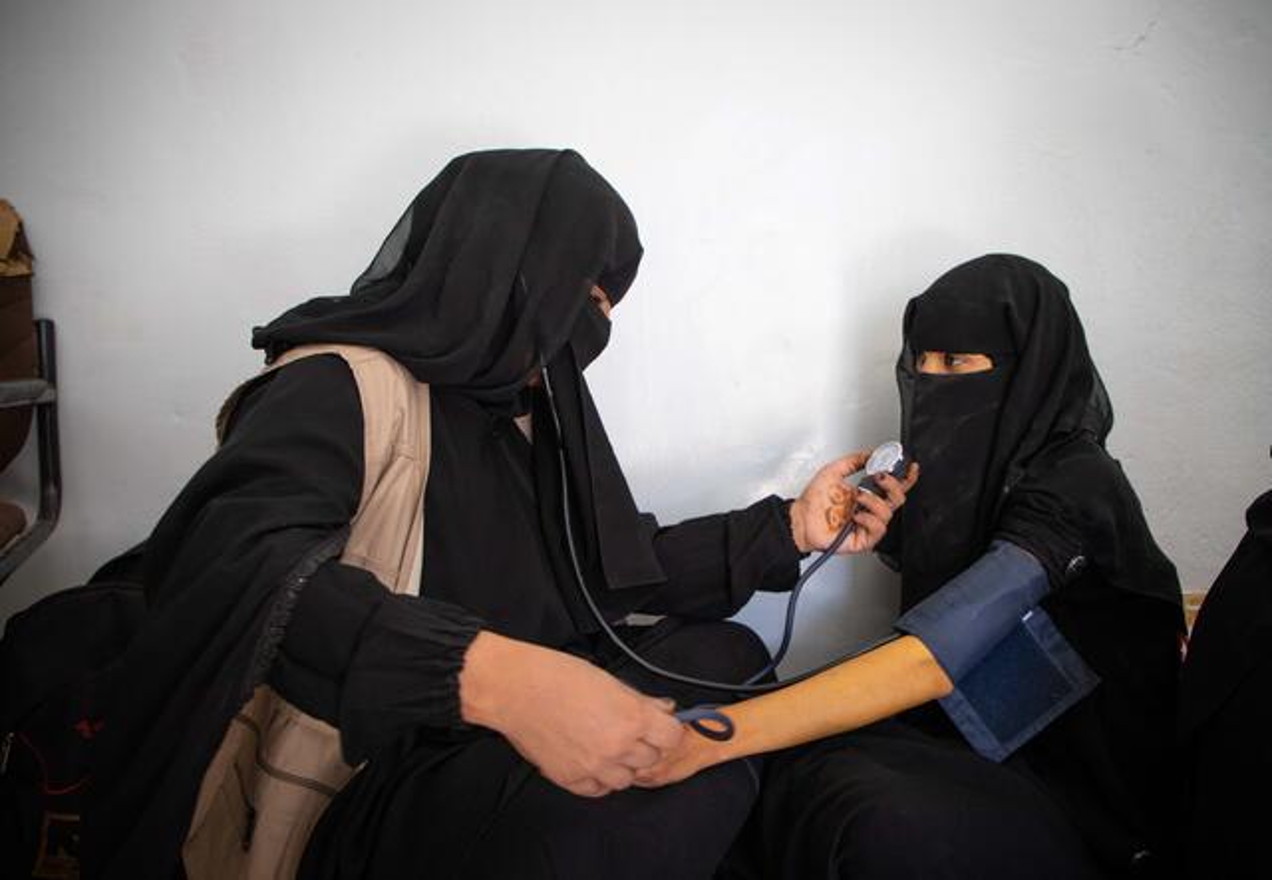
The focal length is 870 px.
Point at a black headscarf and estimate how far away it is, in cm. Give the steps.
Position in the image: (503, 316)
Edges: (436, 181), (646, 583)
Apparent size = √((646 - 436)² + (583 - 181)²) = 454 px
Physical size ≈ 49.1 cm
Distance from the camera = focal length × physical size / apparent size = 870 × 49.1 / 454 = 94.1 cm
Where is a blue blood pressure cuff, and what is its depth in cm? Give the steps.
Position in the image: (1000, 652)
Edges: (974, 563), (1026, 741)
Apparent size = √((1026 - 974)² + (741 - 563)²) = 185 px
Physical size ≈ 20.4 cm
Distance from the camera = focal length × physical size / apparent size = 870 × 20.4 / 185 = 95.9 cm
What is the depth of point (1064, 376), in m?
1.025
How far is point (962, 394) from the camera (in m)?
1.072
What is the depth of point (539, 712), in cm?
68.1
